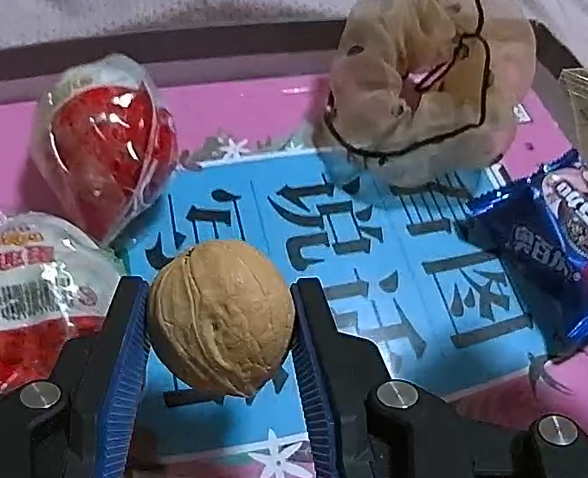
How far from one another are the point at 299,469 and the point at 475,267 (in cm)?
10.4

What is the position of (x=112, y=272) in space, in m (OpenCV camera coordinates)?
(-0.050, 0.010, 0.142)

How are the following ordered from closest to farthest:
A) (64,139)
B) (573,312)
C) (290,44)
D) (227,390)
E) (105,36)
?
(227,390), (64,139), (573,312), (105,36), (290,44)

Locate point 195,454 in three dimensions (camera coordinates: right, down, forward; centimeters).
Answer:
(-2.8, 6.7, 15.5)

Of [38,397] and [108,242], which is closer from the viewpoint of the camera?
[38,397]

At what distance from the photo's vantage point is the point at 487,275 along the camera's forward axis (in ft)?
0.673

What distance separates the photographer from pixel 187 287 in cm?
10.8

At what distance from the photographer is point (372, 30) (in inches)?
8.63

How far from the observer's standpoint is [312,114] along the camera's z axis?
0.786 feet

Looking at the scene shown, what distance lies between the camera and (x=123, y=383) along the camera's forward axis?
94 millimetres

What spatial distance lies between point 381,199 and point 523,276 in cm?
6.8

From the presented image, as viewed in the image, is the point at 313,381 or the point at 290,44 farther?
the point at 290,44

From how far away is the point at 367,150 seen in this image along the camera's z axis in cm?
21.0

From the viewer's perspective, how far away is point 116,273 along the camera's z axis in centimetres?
14.4

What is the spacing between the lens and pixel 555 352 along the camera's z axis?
189 millimetres

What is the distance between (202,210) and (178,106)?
2.32 inches

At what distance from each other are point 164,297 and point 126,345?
1.5 centimetres
